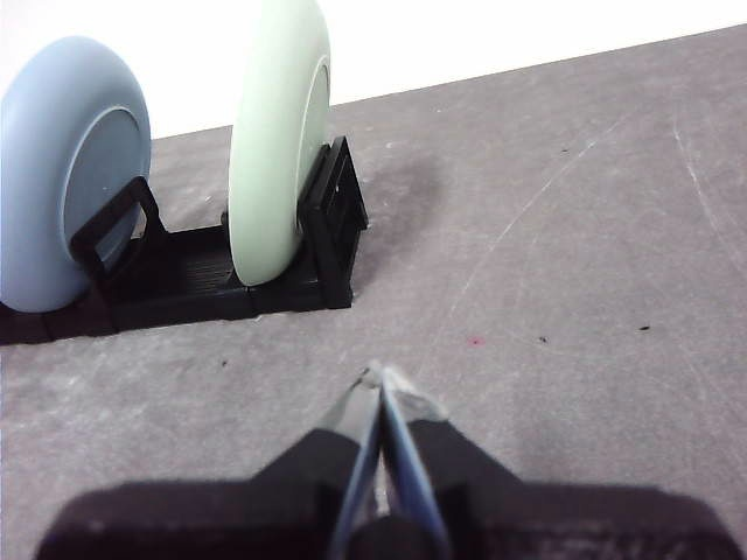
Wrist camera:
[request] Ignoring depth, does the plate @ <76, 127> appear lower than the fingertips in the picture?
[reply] no
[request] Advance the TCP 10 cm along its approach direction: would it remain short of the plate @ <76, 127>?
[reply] yes
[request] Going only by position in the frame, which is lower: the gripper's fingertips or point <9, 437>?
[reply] point <9, 437>
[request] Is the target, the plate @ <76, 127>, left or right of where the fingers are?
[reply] left
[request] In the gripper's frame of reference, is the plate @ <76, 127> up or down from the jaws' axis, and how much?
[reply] up by 4.2 cm
